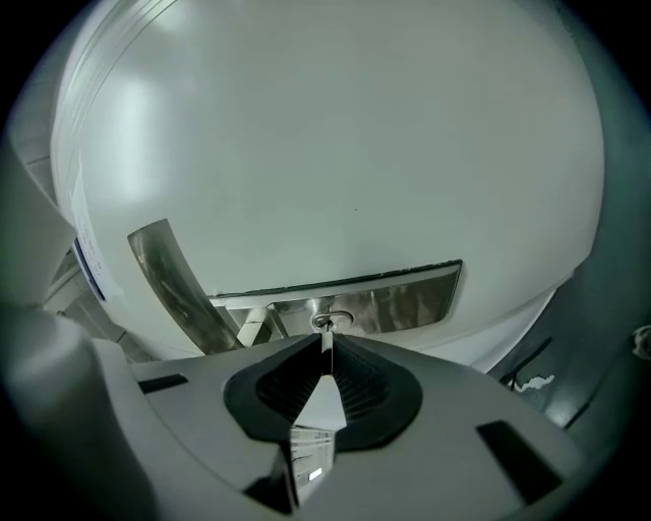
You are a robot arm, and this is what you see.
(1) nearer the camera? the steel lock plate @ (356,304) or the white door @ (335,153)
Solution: white door
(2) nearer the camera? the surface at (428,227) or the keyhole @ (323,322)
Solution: surface at (428,227)
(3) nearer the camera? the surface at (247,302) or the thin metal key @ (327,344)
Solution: thin metal key @ (327,344)
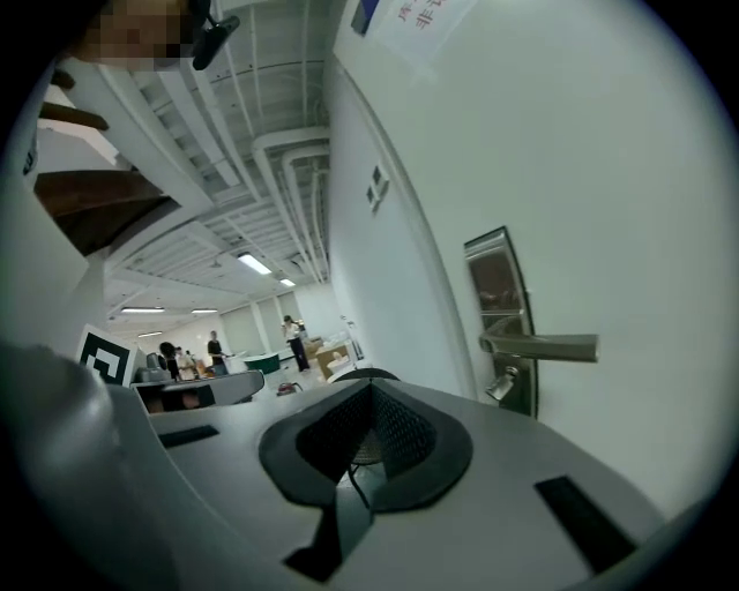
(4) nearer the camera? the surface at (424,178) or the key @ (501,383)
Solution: key @ (501,383)
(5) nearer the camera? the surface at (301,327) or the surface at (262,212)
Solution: surface at (262,212)
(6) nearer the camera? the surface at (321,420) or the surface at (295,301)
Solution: surface at (321,420)
